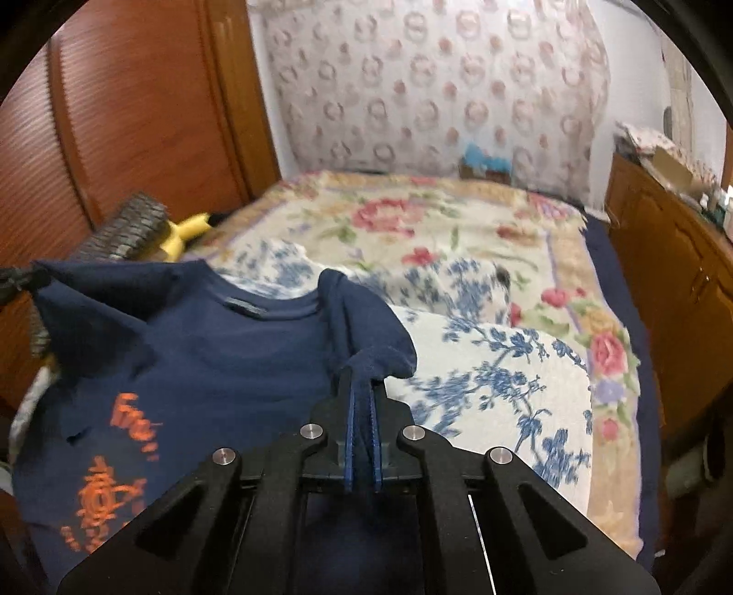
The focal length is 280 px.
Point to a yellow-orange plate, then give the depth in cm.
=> I don't see any yellow-orange plate in this image.
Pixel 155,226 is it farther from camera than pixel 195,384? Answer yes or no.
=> Yes
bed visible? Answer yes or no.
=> Yes
